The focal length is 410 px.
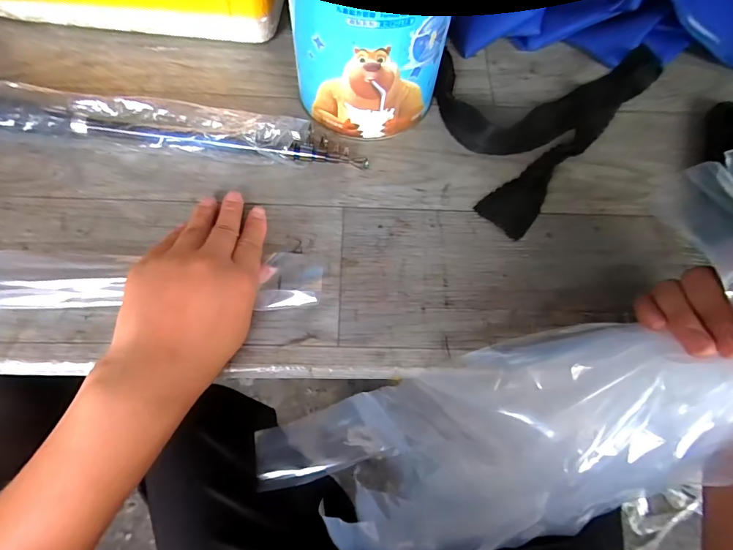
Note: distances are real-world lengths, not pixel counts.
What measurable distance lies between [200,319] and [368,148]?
209 millimetres

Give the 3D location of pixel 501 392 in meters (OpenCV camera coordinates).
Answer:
(0.093, 0.081, 0.283)

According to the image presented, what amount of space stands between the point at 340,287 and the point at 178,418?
136 millimetres

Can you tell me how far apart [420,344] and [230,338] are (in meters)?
0.13

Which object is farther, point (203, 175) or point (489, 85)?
point (489, 85)

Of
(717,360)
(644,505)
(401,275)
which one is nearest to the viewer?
(717,360)

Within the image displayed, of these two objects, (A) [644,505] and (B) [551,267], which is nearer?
(B) [551,267]

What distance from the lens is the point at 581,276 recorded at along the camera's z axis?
1.059 feet

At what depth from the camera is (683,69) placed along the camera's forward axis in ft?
1.41

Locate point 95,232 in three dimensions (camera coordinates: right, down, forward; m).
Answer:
(-0.209, -0.033, 0.316)

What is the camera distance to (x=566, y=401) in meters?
0.26

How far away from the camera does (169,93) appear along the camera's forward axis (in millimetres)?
377

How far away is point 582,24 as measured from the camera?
39.5 cm

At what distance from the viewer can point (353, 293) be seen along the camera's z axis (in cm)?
30.8

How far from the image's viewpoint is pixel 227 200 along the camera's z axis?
0.32 metres

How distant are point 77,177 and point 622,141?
1.550 feet

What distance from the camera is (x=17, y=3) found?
15.16 inches

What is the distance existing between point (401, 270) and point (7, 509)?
0.26 m

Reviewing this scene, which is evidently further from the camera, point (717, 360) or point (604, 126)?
point (604, 126)

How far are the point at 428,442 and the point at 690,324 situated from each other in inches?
7.99

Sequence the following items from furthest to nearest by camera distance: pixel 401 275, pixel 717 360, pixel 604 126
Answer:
pixel 604 126 → pixel 401 275 → pixel 717 360

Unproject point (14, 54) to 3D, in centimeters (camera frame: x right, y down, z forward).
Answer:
(-33.0, -20.7, 38.5)

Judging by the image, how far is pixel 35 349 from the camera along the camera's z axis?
28.1 cm
